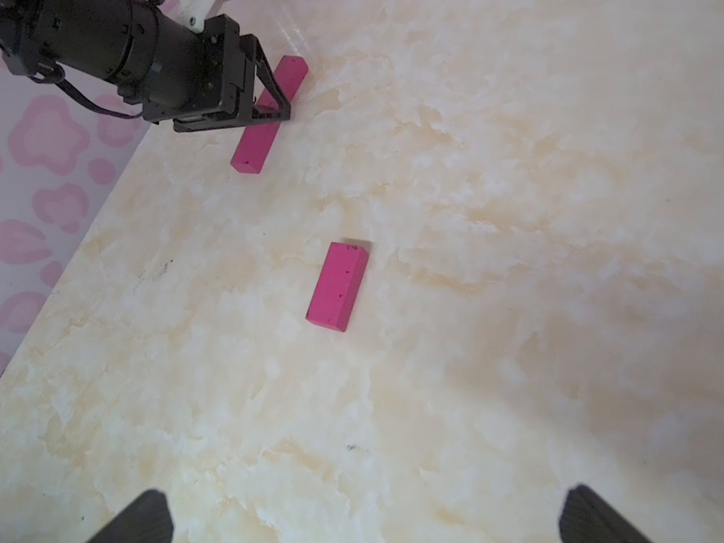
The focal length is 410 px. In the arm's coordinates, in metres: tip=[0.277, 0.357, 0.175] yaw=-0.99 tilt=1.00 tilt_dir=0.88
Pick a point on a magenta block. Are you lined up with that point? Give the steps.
Magenta block: pixel (260, 145)
Where the gripper would land, going straight down: (482, 509)
Error right in the image ≈ -0.172 m
Error up in the image ≈ 0.292 m
Image right, in the arm's axes = (cos(yaw), sin(yaw)) = (cos(-0.99), sin(-0.99)) = (0.549, -0.836)
Image up, in the arm's axes = (-sin(yaw), cos(yaw)) = (0.836, 0.549)
Move = error right · image right + error up · image up = -0.172 · (0.549, -0.836) + 0.292 · (0.836, 0.549) = (0.150, 0.304) m
Goal = tip + move = (0.277, 0.357) + (0.150, 0.304) = (0.427, 0.661) m
Length of the move = √(0.150² + 0.304²) = 0.339 m
Lined up (within 0.02 m)? 0.339 ≥ 0.02, so no
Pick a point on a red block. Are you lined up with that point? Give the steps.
Red block: pixel (336, 288)
Where the gripper would land, going straight down: (482, 509)
Error right in the image ≈ -0.086 m
Error up in the image ≈ 0.134 m
Image right, in the arm's axes = (cos(yaw), sin(yaw)) = (cos(-0.99), sin(-0.99)) = (0.549, -0.836)
Image up, in the arm's axes = (-sin(yaw), cos(yaw)) = (0.836, 0.549)
Move = error right · image right + error up · image up = -0.086 · (0.549, -0.836) + 0.134 · (0.836, 0.549) = (0.065, 0.145) m
Goal = tip + move = (0.277, 0.357) + (0.065, 0.145) = (0.342, 0.502) m
Length of the move = √(0.065² + 0.145²) = 0.159 m
Lined up (within 0.02 m)? 0.159 ≥ 0.02, so no
